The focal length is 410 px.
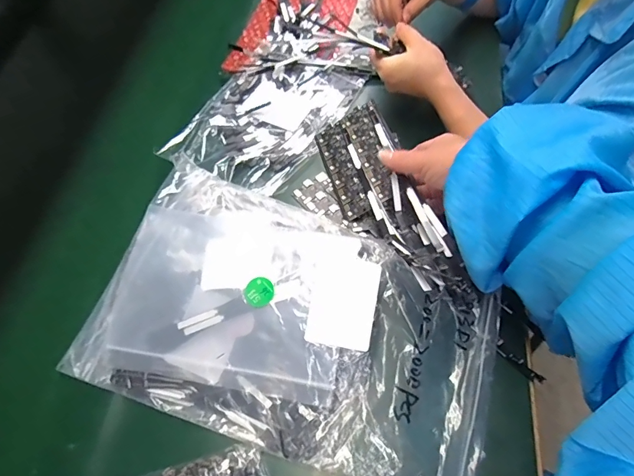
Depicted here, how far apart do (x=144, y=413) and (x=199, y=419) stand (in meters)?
0.047

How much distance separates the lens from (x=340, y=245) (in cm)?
34.2

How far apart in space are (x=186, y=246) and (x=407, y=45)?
311 mm

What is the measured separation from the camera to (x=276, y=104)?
20.32 inches

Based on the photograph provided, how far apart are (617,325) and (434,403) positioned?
159 mm

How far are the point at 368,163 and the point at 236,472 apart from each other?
31.4 centimetres

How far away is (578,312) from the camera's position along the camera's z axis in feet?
0.747

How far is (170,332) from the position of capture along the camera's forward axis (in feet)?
1.134

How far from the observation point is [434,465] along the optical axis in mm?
296

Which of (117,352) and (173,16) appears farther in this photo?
(173,16)

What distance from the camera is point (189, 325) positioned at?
0.342 metres

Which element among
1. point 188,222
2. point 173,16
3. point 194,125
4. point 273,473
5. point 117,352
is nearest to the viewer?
point 273,473

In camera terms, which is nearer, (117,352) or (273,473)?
(273,473)

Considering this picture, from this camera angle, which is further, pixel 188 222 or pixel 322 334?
pixel 188 222

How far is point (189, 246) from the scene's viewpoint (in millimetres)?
374

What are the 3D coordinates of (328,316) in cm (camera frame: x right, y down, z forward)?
(0.9, 6.3, 31.7)

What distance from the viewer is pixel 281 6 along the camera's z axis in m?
0.628

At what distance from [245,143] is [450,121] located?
0.229m

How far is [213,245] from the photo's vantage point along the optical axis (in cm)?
37.3

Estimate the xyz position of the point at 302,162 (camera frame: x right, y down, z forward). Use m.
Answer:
(-0.015, -0.083, 0.476)

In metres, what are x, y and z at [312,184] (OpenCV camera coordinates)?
(-0.003, -0.057, 0.458)

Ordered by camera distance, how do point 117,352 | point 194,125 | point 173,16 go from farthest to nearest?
point 173,16 → point 194,125 → point 117,352

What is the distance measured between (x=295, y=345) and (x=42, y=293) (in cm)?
31.2
